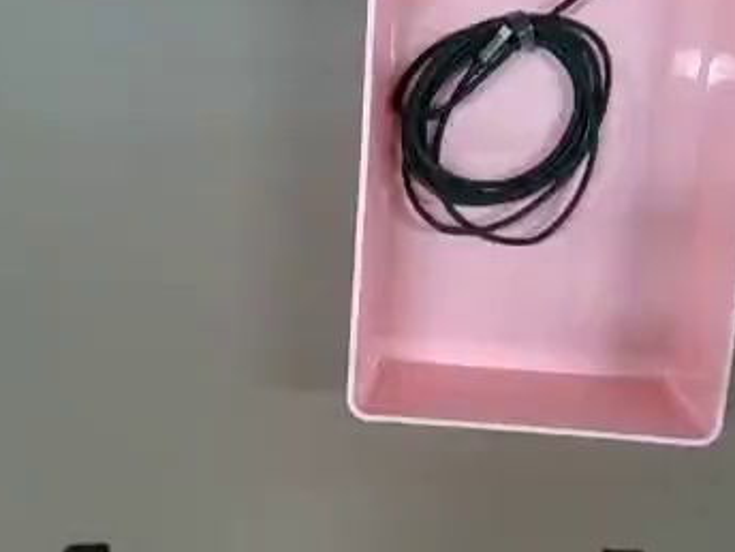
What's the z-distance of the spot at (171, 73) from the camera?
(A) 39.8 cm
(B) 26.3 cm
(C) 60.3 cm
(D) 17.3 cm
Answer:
(C) 60.3 cm
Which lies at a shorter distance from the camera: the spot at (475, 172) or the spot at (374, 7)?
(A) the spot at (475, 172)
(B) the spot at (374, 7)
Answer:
(B) the spot at (374, 7)
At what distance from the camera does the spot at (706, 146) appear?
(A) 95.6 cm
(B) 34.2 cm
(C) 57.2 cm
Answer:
(C) 57.2 cm
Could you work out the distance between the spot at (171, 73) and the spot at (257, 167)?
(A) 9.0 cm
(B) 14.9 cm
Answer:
(A) 9.0 cm
